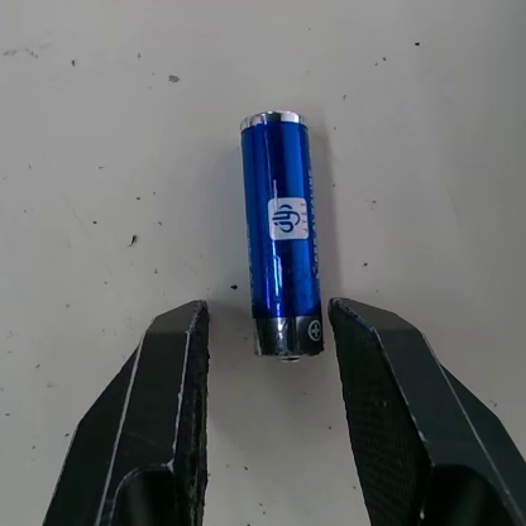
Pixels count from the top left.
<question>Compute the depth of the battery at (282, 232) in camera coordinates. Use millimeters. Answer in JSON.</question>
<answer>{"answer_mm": 96}</answer>
